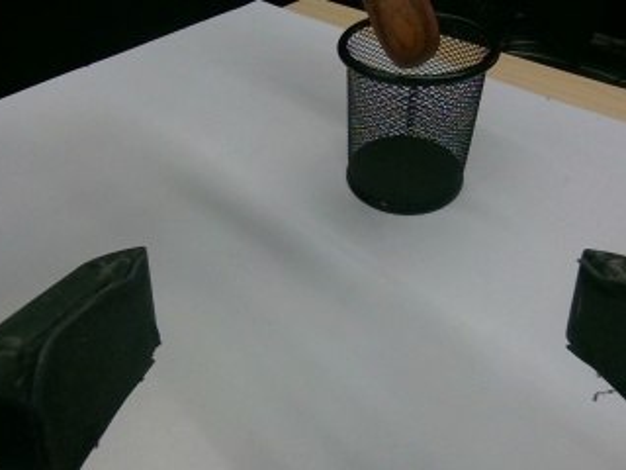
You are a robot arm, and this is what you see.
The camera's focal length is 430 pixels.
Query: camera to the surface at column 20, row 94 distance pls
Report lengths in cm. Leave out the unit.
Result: 43.0
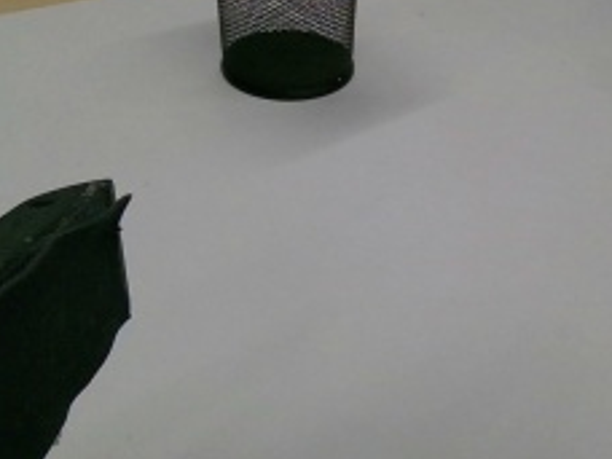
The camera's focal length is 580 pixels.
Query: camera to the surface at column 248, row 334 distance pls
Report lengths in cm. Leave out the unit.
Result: 22.1
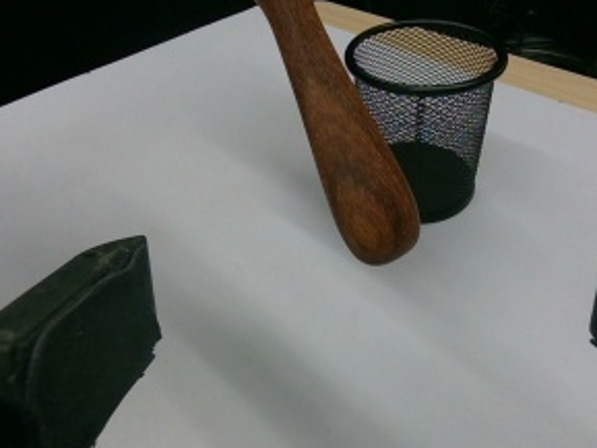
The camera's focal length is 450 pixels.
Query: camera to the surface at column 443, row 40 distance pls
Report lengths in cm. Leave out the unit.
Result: 27.0
